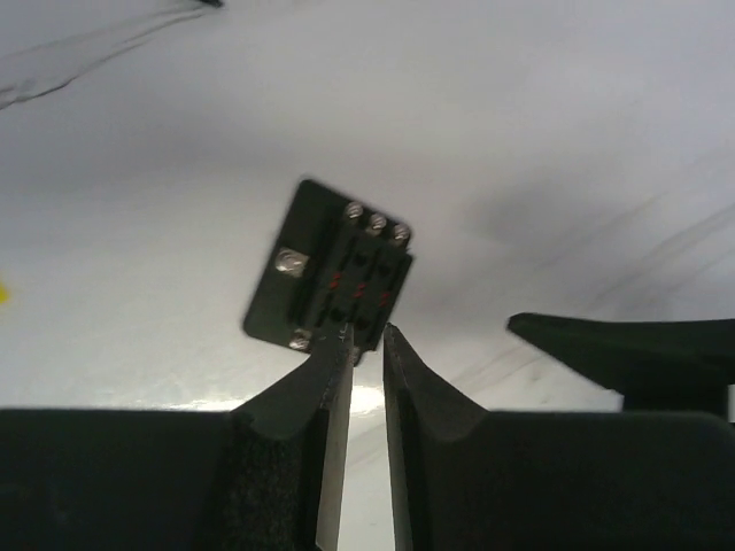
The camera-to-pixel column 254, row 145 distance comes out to 8.4in.
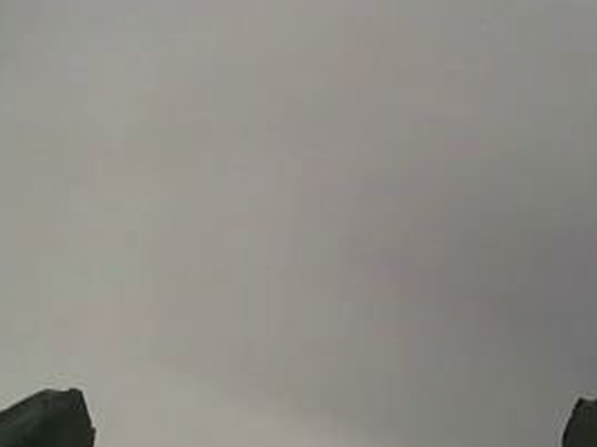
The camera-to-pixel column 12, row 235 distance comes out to 10.9in.
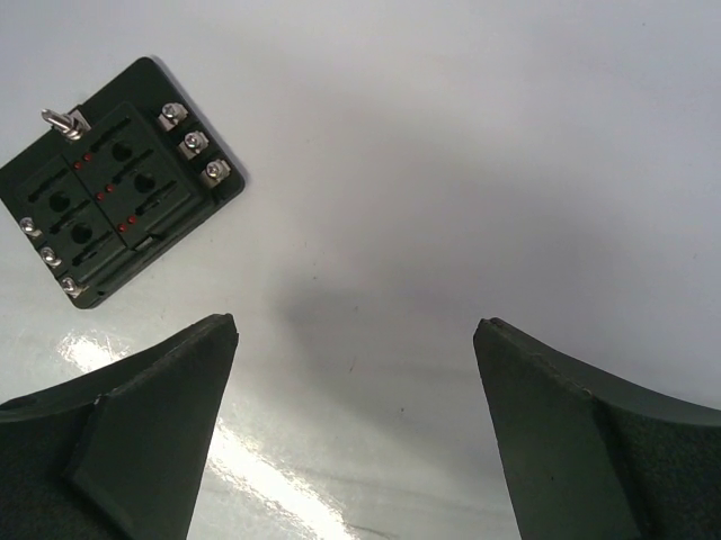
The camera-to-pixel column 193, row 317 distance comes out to 7.0in.
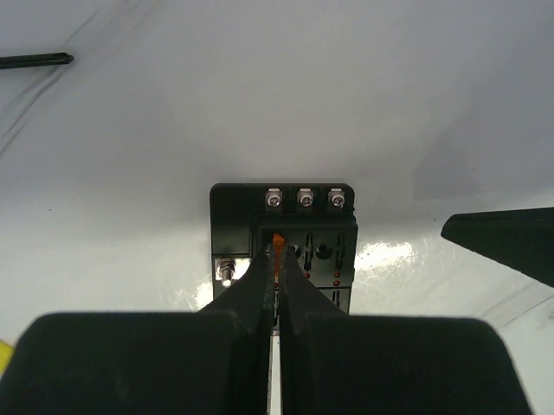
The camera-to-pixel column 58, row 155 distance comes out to 5.8in.
